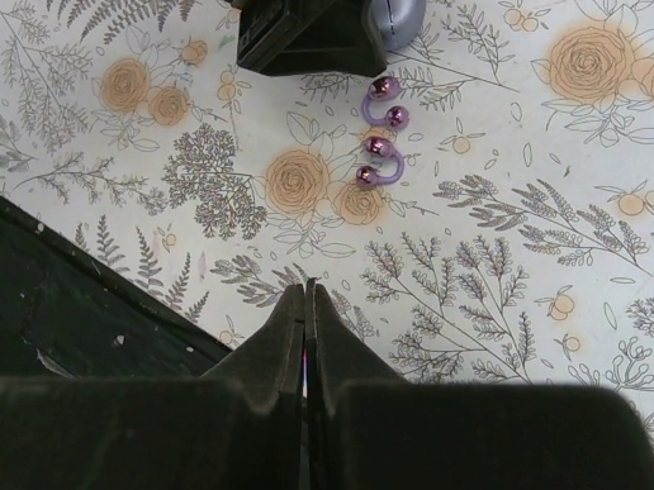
[request] From the camera, how far is the surface at (194, 169)? (in m)
[reply] approximately 0.319 meters
[request] From the camera, how far is the surface at (90, 169)? (in m)
[reply] approximately 0.340 meters
[request] From the camera, how far is the surface at (183, 63)? (in m)
[reply] approximately 0.328 meters
